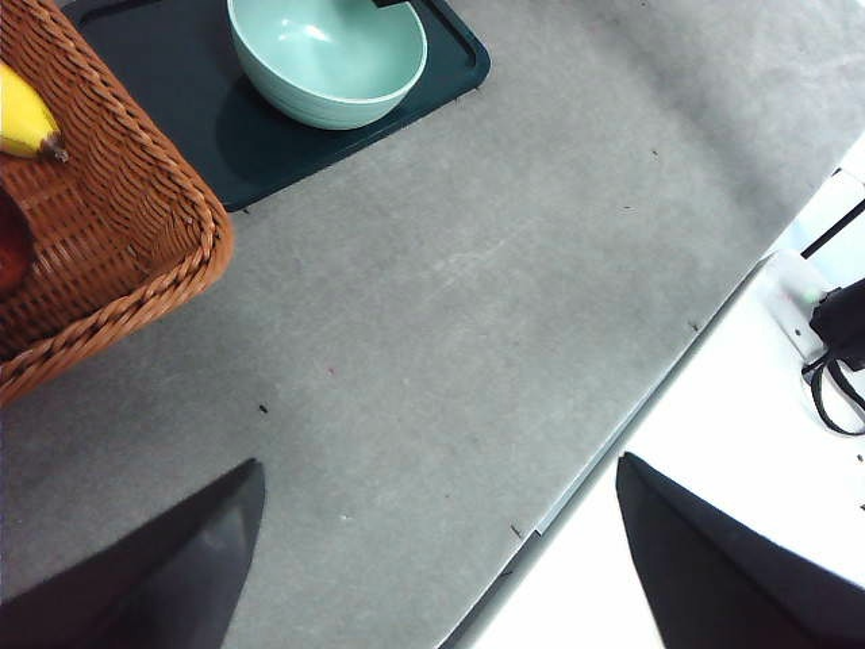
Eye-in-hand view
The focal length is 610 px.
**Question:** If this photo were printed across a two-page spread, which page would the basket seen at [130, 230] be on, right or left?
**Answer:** Left

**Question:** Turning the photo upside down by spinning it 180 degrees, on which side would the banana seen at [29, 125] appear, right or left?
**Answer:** Right

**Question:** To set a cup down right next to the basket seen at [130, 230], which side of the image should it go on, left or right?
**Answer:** Left

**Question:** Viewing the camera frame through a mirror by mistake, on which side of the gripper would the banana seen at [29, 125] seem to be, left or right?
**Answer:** Right

